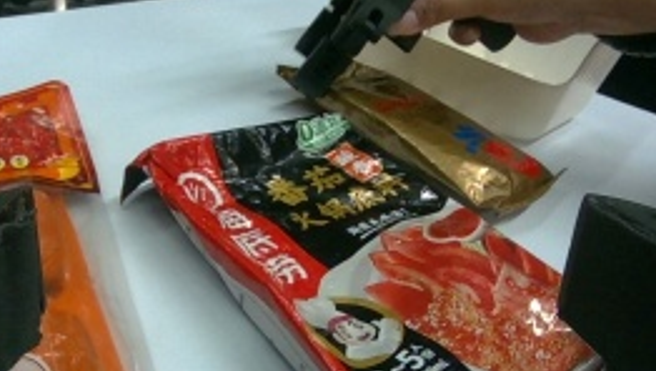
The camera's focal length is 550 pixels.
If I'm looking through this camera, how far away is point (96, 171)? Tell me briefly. The distance between the lens and point (96, 171) is 267mm.
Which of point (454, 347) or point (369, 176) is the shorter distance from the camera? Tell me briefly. Between point (454, 347) and point (369, 176), the one that comes first in depth is point (454, 347).
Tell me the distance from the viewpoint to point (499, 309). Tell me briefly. The depth of point (499, 309) is 213mm.
